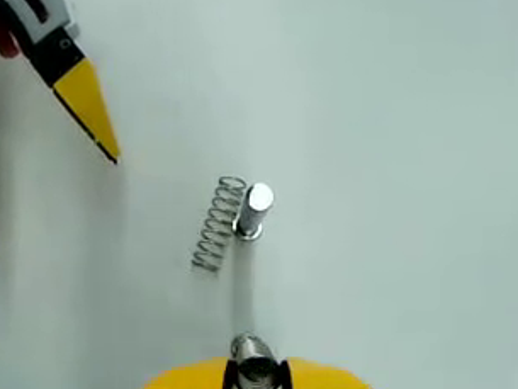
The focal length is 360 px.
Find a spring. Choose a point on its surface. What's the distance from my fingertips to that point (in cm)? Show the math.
Where the fingertips would meet: pixel (269, 355), depth: about 12.5 cm
Spring: pixel (216, 230), depth: about 19.7 cm
Ahead = object depth - fingertip depth = 19.7 - 12.5 = 7.2 cm
Right of the fingertips: about -2.8 cm
Down from the fingertips: about -4.0 cm
Straight-line distance = sqrt(ahead^2 + right^2 + down^2) = sqrt(7.2^2 + (-2.8)^2 + (-4.0)^2) = 8.7 cm
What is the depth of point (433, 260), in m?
0.209
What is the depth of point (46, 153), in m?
0.199
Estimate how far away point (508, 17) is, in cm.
31.6
